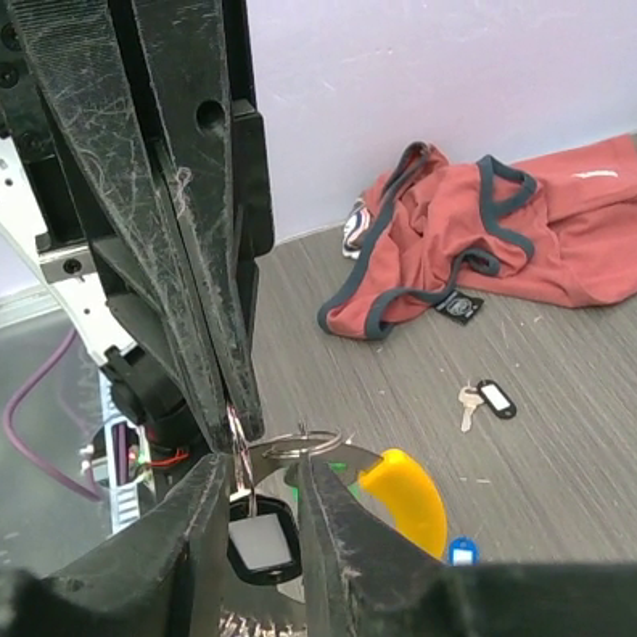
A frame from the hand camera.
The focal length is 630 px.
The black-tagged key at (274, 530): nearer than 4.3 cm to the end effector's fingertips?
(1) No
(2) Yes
2

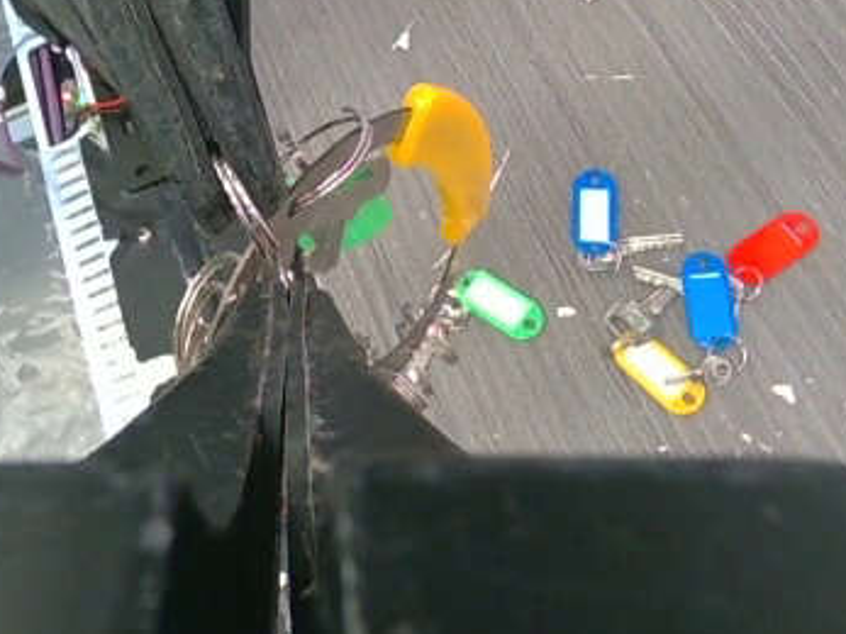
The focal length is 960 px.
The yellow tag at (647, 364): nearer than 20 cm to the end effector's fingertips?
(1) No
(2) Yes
1

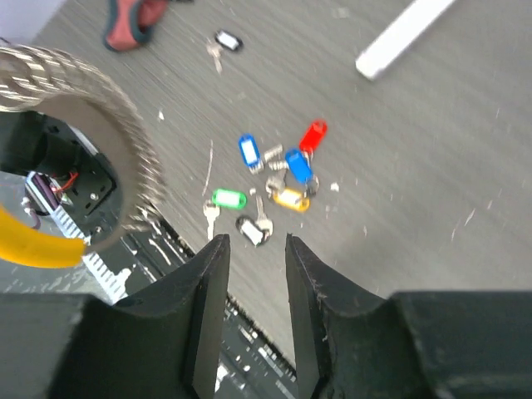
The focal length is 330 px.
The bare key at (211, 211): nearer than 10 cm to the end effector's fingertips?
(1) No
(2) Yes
1

